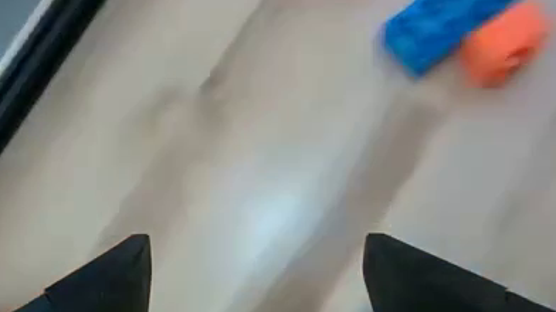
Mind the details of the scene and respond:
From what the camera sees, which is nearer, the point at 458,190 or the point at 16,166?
the point at 458,190

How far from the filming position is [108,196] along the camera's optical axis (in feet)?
0.901

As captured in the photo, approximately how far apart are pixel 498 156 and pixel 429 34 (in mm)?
74

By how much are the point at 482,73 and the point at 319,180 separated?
0.100 metres

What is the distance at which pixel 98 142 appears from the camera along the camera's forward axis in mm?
283

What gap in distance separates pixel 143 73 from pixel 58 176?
0.087 m

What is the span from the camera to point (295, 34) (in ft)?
0.937

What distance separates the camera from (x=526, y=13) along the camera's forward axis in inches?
9.56

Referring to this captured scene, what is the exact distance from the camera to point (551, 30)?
0.891 ft

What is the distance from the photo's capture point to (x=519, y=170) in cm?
25.7

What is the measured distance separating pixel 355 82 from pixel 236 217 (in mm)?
104

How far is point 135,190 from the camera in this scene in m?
0.274

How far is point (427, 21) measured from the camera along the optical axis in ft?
0.846

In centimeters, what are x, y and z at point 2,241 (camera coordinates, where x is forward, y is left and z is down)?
(27.5, 17.9, 5.6)

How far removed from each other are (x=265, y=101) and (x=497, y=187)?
133mm

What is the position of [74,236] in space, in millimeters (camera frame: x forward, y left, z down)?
(271, 127, 50)

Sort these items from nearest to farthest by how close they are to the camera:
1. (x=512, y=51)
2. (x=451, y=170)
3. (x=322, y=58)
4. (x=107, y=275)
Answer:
(x=107, y=275) → (x=512, y=51) → (x=451, y=170) → (x=322, y=58)

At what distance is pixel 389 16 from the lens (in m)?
0.282

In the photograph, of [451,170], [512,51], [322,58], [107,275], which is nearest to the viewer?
[107,275]

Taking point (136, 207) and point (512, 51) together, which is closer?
point (512, 51)

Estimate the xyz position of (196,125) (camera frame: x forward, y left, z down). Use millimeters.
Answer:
(279, 51, -19)

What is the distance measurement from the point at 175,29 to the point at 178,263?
14.9 cm
